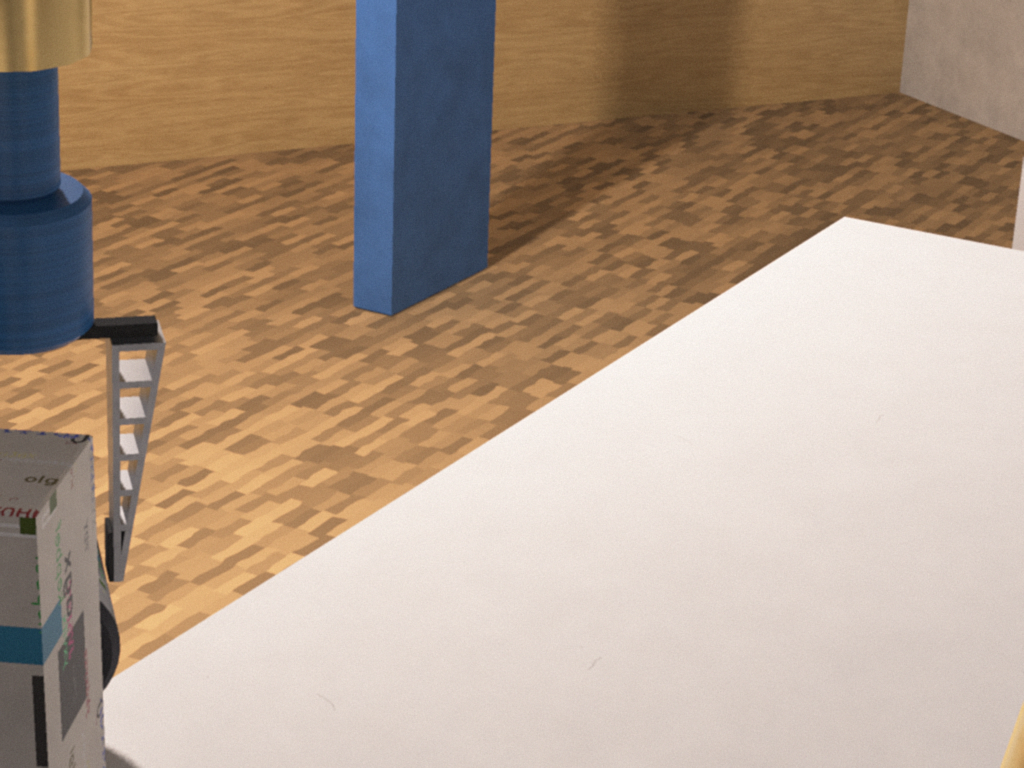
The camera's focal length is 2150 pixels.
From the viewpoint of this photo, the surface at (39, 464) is 58 centimeters away.
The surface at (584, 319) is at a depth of 342 centimeters.
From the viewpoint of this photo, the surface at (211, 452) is 288 centimeters away.
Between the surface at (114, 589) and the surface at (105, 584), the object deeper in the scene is the surface at (114, 589).
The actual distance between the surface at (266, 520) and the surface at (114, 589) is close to 25 centimeters.
